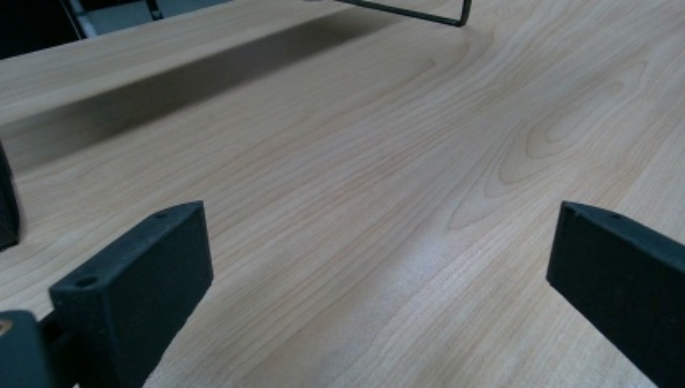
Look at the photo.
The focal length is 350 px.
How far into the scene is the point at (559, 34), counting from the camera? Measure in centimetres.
19.4 centimetres from the camera.
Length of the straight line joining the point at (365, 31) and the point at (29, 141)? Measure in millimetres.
Around 178 millimetres, point to point.
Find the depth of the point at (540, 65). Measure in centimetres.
About 16.6 centimetres.
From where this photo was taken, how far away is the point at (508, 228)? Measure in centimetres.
9.4 centimetres.
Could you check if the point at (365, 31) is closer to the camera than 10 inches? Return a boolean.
true
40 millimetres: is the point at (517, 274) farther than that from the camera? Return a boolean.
true
